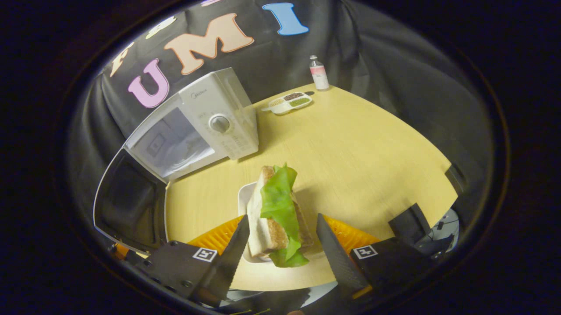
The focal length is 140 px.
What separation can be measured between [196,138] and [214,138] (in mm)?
248

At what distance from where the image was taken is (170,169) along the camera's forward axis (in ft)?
1.318

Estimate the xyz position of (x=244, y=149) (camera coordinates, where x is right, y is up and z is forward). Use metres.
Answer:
(-0.090, 0.030, 0.338)

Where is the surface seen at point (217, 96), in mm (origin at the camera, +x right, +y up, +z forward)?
(-122, 139, 225)

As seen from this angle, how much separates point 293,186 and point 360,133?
21.7cm

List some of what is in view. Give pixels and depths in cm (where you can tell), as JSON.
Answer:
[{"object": "microwave", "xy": [206, 122], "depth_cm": 26.1}, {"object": "sandwich", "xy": [274, 214]}, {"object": "white dish", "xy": [243, 194]}, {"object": "open door", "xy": [127, 201]}, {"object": "divided tray", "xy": [290, 102], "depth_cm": 49.3}, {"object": "bottle", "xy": [319, 73], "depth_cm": 45.4}]

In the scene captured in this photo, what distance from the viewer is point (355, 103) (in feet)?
1.274

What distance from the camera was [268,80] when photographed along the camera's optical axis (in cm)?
55.9

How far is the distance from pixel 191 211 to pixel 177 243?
0.300m

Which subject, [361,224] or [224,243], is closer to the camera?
[224,243]

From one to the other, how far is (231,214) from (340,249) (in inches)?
9.71

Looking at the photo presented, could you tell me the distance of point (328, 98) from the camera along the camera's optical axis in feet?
1.497

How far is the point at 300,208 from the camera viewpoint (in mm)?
231

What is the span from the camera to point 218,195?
1.016ft

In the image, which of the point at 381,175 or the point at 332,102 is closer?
the point at 381,175

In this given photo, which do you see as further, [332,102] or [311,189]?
[332,102]

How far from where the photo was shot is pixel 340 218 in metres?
0.194

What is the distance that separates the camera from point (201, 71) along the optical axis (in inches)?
17.28
